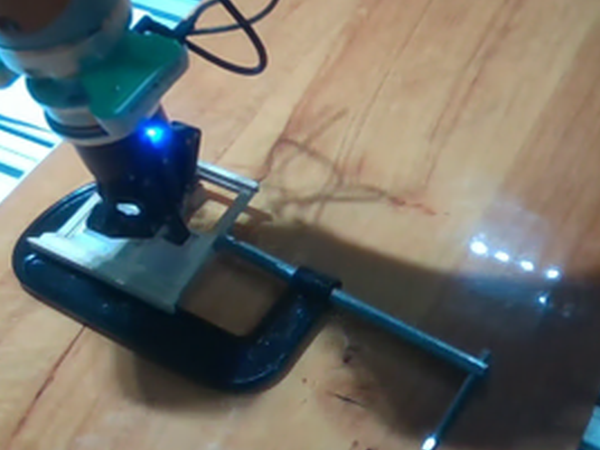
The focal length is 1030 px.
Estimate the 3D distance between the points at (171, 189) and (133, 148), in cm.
8.9
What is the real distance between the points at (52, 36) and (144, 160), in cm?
15.1
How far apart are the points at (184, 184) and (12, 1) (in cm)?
28.5
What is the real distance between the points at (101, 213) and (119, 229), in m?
0.02
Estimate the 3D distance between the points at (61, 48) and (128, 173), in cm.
14.5
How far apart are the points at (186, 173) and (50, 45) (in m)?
0.23
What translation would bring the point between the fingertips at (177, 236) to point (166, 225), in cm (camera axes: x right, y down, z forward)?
0.0, -1.1, -4.0
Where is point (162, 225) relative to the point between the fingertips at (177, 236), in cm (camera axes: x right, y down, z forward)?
-0.3, -1.1, -4.6
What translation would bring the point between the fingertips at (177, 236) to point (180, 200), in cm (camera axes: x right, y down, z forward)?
1.0, -3.2, -3.5
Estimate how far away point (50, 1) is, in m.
0.65
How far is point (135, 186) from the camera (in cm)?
83.7
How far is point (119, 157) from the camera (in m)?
0.79
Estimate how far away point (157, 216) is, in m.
0.87
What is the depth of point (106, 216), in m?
0.83
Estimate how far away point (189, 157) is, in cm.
88.6
